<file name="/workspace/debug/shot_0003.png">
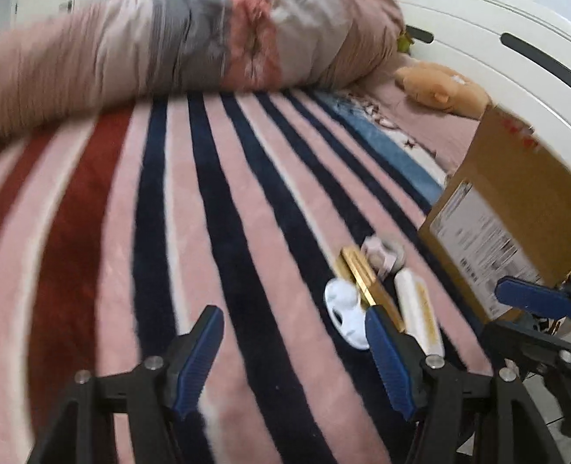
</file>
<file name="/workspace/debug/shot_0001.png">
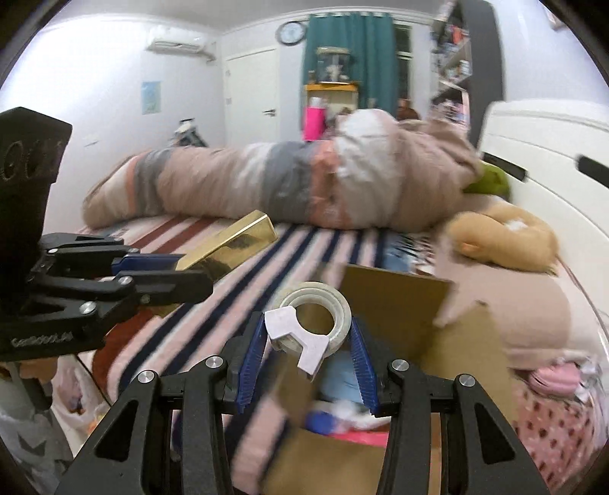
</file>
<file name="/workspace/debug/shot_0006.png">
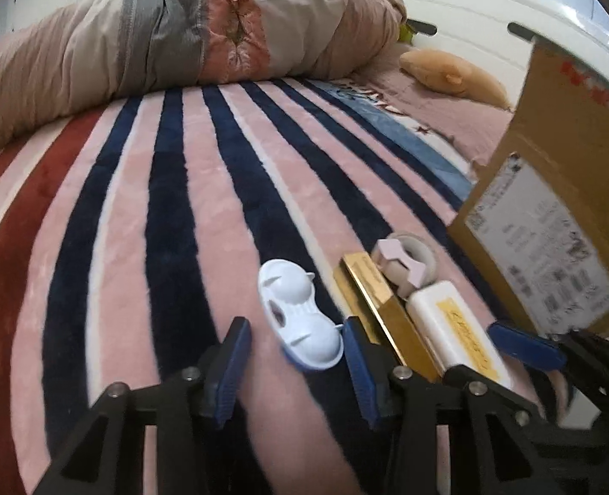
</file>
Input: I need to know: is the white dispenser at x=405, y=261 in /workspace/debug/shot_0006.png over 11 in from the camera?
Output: No.
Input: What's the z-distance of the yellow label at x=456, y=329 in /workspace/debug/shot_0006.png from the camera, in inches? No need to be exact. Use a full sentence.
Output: From the lens, the yellow label at x=456, y=329 in /workspace/debug/shot_0006.png is about 5 in away.
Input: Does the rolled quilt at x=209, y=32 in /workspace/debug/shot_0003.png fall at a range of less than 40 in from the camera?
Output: Yes.
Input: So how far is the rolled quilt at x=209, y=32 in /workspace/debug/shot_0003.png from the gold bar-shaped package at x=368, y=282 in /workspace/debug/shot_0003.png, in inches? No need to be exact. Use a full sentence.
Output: The straight-line distance between the rolled quilt at x=209, y=32 in /workspace/debug/shot_0003.png and the gold bar-shaped package at x=368, y=282 in /workspace/debug/shot_0003.png is 19 in.
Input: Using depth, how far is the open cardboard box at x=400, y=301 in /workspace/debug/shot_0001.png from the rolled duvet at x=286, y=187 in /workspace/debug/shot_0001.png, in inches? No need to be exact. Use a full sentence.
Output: The 3D distance between the open cardboard box at x=400, y=301 in /workspace/debug/shot_0001.png and the rolled duvet at x=286, y=187 in /workspace/debug/shot_0001.png comes to 20 in.
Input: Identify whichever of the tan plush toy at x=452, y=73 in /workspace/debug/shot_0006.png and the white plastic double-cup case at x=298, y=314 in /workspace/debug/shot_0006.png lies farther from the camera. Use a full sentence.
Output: Of the tan plush toy at x=452, y=73 in /workspace/debug/shot_0006.png and the white plastic double-cup case at x=298, y=314 in /workspace/debug/shot_0006.png, the one with the larger depth is the tan plush toy.
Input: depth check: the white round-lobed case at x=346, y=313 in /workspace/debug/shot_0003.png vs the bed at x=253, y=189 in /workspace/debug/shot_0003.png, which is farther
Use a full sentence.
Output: Of the two, the white round-lobed case at x=346, y=313 in /workspace/debug/shot_0003.png and the bed at x=253, y=189 in /workspace/debug/shot_0003.png, the farther is the bed.
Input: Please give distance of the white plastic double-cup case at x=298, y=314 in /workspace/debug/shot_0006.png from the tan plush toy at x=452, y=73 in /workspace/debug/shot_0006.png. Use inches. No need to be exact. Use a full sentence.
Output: The actual distance between the white plastic double-cup case at x=298, y=314 in /workspace/debug/shot_0006.png and the tan plush toy at x=452, y=73 in /workspace/debug/shot_0006.png is close to 20 in.
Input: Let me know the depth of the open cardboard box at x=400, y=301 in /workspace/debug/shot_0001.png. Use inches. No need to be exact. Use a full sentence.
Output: The z-distance from the camera to the open cardboard box at x=400, y=301 in /workspace/debug/shot_0001.png is 10 in.
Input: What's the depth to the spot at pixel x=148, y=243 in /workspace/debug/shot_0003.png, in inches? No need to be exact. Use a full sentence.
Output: The spot at pixel x=148, y=243 in /workspace/debug/shot_0003.png has a depth from the camera of 8 in.
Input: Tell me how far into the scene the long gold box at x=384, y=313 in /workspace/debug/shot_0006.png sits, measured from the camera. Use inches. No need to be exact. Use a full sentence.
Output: The camera sees the long gold box at x=384, y=313 in /workspace/debug/shot_0006.png at a depth of 5 in.
